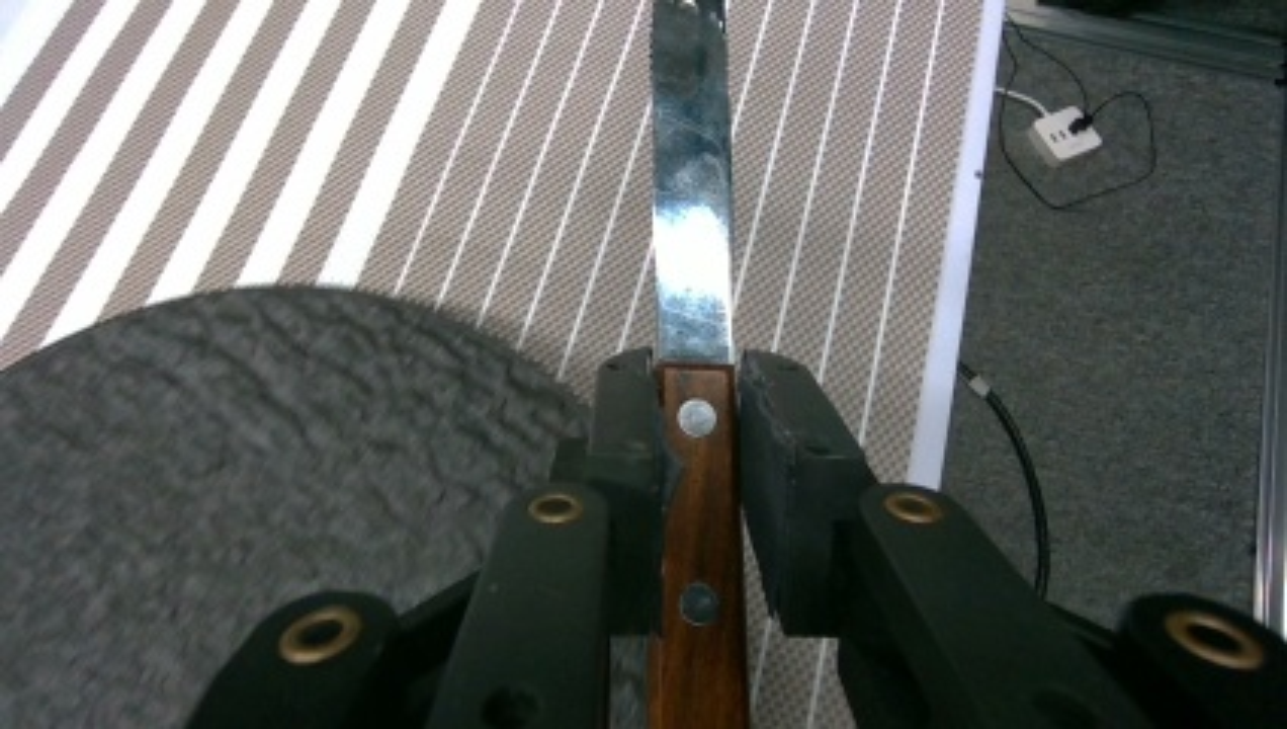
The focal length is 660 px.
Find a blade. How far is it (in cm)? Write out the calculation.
Position in the image: (690, 53)
Edges: (653, 182), (729, 181)
Apparent size = √((729 - 653)² + (182 - 181)²) = 76 px
Actual size ≈ 1.1 cm
Depth = focal length · actual size / apparent size = 660 · 1.1 / 76 = 9.6 cm
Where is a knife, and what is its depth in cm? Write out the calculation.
Position in the image: (699, 694)
Edges: (657, 364), (733, 364)
Apparent size = 733 - 657 = 76 px
Actual size ≈ 1.0 cm
Depth = focal length · actual size / apparent size = 660 · 1.0 / 76 = 8.7 cm
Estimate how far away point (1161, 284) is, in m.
0.852
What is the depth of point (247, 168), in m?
0.194
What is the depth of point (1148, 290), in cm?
85.0
